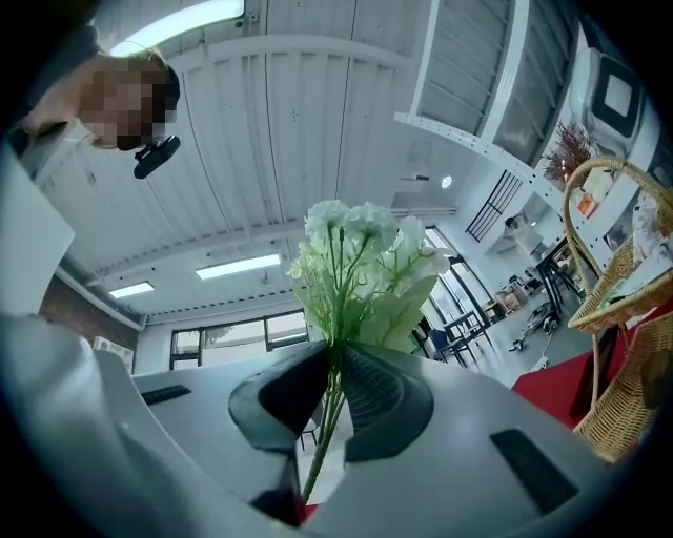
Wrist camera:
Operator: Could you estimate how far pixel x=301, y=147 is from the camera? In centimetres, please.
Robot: 140.5 cm.
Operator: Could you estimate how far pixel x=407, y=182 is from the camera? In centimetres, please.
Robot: 433.0 cm.
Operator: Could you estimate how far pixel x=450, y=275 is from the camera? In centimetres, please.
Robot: 438.3 cm.
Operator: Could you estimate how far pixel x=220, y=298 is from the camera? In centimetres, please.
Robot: 298.1 cm.
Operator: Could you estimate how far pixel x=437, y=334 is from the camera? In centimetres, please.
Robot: 257.3 cm.
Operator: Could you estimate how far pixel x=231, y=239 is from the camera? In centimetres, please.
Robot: 180.9 cm.
